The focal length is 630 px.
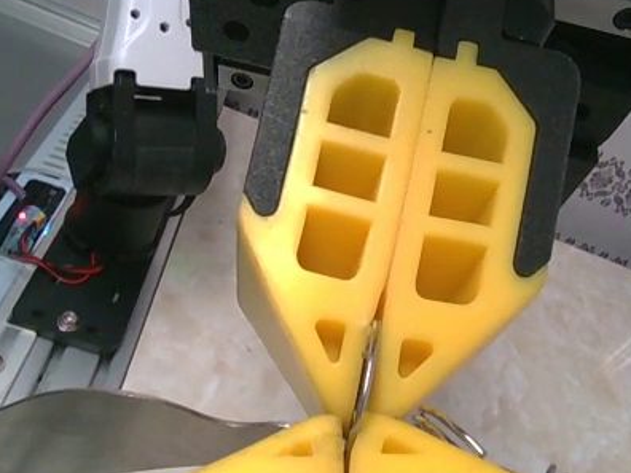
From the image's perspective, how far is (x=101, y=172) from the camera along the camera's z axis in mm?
391

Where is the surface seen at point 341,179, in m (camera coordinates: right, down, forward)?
(0.004, -0.010, 0.104)

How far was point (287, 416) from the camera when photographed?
1.452 ft

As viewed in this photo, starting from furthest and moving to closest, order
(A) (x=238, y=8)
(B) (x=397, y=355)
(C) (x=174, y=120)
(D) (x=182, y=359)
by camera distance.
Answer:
1. (D) (x=182, y=359)
2. (C) (x=174, y=120)
3. (A) (x=238, y=8)
4. (B) (x=397, y=355)

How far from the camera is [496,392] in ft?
1.782

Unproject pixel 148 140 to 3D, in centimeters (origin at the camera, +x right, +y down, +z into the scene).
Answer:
(-10.1, -5.8, 38.3)

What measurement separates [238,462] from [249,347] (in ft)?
1.308

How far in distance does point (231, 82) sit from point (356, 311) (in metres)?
0.084

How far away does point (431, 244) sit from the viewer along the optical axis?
0.326ft

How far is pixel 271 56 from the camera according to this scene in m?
0.140

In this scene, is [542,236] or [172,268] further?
[172,268]

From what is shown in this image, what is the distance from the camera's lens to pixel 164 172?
1.292ft

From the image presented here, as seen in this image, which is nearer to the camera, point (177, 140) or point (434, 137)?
point (434, 137)

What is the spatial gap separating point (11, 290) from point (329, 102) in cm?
38.7

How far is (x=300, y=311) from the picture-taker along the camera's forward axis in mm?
96

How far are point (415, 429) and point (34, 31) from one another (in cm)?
67.0

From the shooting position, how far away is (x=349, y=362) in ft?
0.311

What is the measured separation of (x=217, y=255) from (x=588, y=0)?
0.430 meters

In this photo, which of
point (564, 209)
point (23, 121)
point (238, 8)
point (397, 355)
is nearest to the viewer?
point (397, 355)

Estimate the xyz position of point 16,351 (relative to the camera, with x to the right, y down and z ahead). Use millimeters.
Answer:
(-184, 71, 397)

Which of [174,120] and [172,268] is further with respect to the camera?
[172,268]

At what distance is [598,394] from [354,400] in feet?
1.920

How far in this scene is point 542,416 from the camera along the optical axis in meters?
0.546
